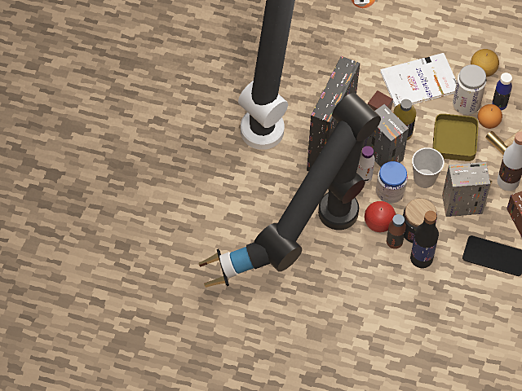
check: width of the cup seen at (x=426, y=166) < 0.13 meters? Yes.
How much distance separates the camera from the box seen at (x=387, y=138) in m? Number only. 4.44
